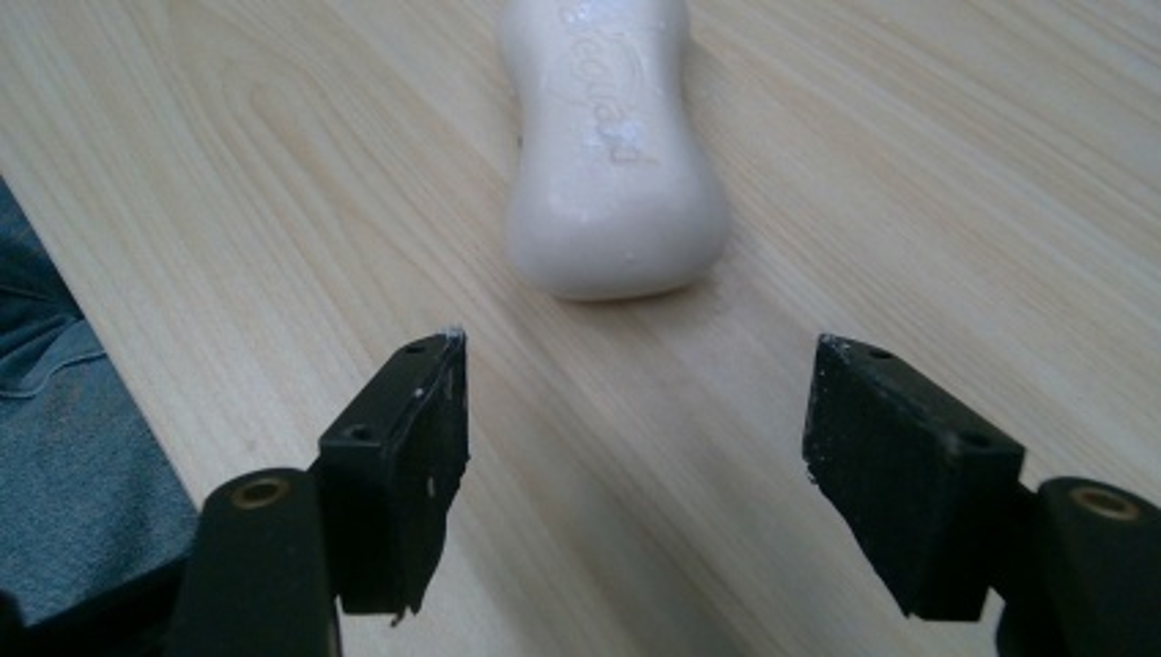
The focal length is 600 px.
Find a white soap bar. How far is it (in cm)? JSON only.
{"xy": [617, 212], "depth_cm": 12.3}
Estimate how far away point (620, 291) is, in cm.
13.0
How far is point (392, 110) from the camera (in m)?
0.172
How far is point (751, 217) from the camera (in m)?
0.154
